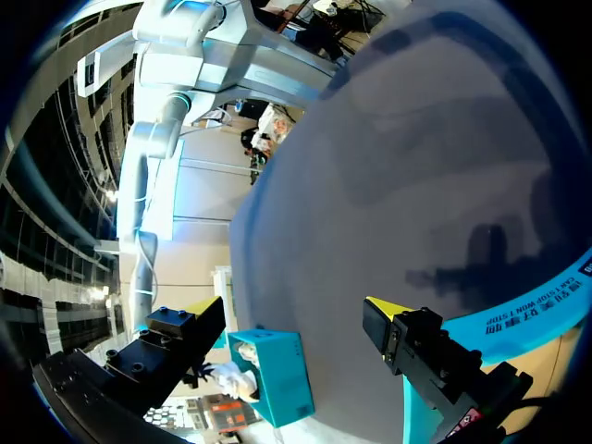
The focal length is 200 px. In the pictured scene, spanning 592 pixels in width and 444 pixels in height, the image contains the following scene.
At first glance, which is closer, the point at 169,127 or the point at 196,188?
the point at 169,127

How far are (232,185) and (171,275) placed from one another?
1.47 meters

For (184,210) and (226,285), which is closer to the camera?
(226,285)

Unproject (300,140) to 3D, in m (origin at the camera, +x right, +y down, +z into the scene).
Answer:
(0.019, -0.273, 0.576)

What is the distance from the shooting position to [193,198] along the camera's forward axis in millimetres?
2264

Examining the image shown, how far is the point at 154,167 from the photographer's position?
1.51 metres

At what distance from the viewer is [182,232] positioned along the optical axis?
2091mm

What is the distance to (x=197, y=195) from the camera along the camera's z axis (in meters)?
2.30

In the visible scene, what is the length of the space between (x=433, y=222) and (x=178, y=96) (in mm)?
878

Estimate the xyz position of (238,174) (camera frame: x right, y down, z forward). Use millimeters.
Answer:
(-823, -771, 2729)

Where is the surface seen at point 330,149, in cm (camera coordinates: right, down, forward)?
(9.1, -19.2, 45.5)

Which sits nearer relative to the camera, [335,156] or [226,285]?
[335,156]

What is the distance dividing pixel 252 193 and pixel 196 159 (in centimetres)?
209.6

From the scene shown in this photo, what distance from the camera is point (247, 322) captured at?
887 millimetres

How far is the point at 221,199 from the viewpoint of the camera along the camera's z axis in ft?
8.12

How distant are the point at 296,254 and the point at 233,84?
2.455 feet

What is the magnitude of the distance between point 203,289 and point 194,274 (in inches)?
8.43

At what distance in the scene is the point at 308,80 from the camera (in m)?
0.69

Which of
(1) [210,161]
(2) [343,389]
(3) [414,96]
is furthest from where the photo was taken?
(1) [210,161]

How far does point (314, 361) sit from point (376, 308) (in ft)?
1.60

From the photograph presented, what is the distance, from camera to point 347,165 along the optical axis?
406mm

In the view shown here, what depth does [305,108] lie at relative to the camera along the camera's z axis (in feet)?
2.91

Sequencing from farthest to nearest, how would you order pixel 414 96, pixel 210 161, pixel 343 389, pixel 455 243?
1. pixel 210 161
2. pixel 343 389
3. pixel 414 96
4. pixel 455 243
